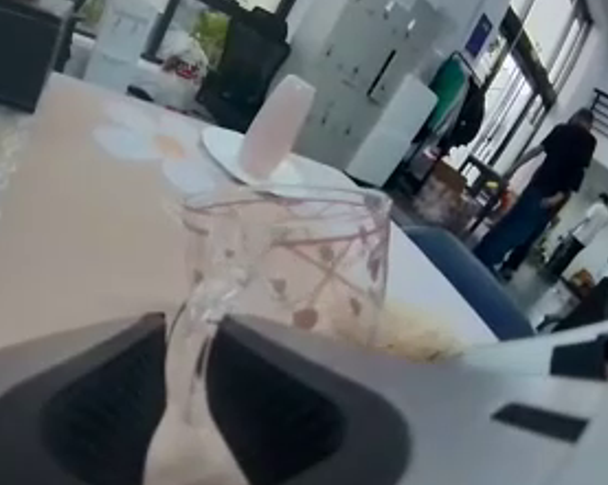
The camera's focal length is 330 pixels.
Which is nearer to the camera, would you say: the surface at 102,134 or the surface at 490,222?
The surface at 102,134.
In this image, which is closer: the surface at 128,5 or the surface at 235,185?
The surface at 235,185.
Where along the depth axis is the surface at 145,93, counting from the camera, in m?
Roughly 1.85 m.
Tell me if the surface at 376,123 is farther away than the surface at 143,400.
Yes.
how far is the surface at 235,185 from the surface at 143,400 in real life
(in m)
Roughly 0.29 m.
